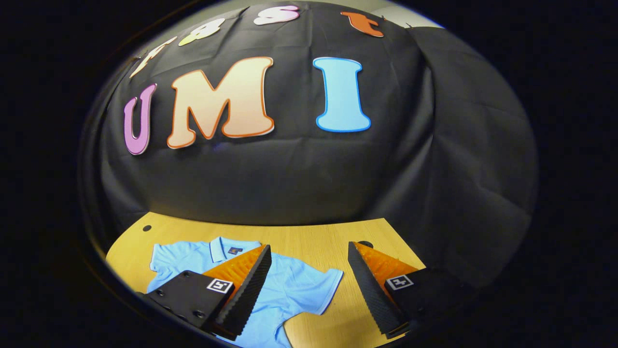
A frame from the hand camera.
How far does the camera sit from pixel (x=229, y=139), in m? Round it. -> 0.37 meters
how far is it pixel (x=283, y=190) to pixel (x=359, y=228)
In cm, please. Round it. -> 29 centimeters
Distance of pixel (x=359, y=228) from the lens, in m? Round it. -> 0.47 meters
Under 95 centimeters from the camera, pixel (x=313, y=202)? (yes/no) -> yes
